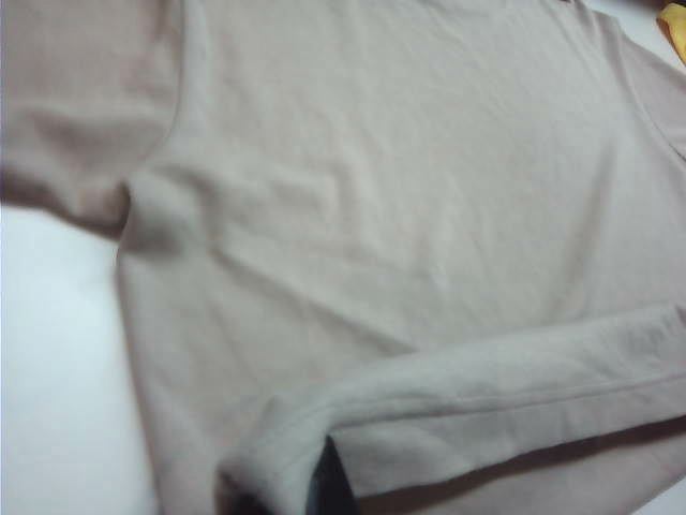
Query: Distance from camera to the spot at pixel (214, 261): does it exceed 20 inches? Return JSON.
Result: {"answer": false}
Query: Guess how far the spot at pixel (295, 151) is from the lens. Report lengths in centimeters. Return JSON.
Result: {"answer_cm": 25.5}
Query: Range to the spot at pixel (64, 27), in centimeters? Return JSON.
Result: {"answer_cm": 22.5}
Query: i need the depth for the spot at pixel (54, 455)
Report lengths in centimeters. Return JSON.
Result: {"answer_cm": 16.0}
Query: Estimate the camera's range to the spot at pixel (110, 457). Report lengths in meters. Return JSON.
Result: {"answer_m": 0.168}
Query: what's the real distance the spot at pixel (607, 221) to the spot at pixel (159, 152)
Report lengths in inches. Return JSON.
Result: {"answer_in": 12.7}
